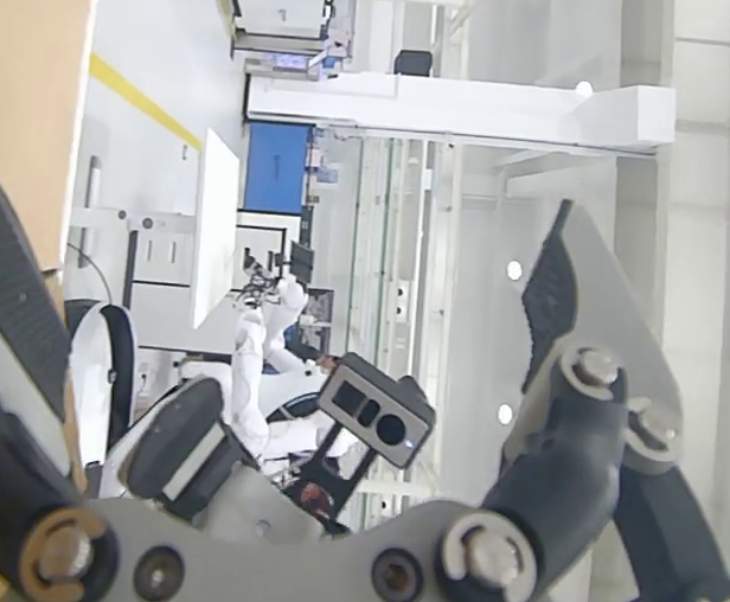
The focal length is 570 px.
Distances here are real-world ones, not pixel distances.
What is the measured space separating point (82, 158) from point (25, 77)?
2.381 meters

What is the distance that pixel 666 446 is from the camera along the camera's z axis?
0.086 metres

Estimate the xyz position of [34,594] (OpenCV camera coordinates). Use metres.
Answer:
(-0.034, 0.031, 0.061)

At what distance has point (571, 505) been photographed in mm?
76

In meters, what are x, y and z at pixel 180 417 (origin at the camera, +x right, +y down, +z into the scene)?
(-0.084, 0.054, 0.265)

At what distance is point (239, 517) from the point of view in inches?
11.57

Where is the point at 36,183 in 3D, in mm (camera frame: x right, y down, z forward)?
(-168, -57, 266)

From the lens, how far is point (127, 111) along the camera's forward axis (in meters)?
2.831

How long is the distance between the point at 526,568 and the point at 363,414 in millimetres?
298

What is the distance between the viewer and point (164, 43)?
333.2 centimetres

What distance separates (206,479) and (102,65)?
106.13 inches

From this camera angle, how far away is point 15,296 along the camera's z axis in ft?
0.285

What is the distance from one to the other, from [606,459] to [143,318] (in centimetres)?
346.8

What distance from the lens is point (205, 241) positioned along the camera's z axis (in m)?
1.725

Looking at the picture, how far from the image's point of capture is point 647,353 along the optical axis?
0.307 ft

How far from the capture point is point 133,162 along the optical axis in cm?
304.7

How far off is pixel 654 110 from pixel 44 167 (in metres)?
7.087
